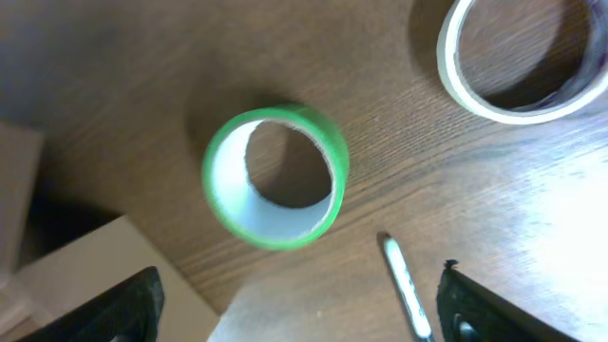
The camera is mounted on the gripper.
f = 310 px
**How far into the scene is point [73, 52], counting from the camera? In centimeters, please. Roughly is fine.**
~25 centimeters.

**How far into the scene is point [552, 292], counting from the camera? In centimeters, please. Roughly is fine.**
~22 centimeters.

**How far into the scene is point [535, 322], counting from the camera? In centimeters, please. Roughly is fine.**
~6 centimeters.

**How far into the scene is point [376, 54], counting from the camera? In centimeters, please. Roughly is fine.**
~20 centimeters.

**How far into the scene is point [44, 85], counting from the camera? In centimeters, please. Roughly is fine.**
~26 centimeters.

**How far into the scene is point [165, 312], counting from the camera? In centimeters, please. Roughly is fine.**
~25 centimeters.

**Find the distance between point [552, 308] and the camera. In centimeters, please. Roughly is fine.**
~23 centimeters.

